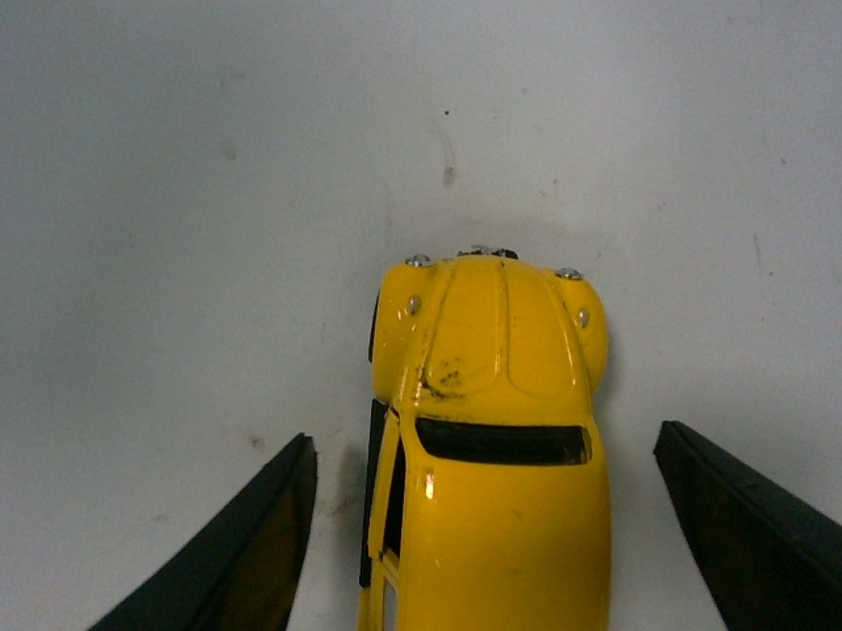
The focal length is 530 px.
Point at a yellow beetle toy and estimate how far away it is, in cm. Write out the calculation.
Position in the image: (492, 395)
Edges: (370, 439), (600, 439)
Apparent size = 600 − 370 = 230 px
Physical size ≈ 4.5 cm
Depth = focal length × physical size ÷ apparent size = 530 × 4.5 ÷ 230 = 10.4 cm
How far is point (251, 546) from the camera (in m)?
0.072
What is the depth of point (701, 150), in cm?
15.1
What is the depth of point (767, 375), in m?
0.140
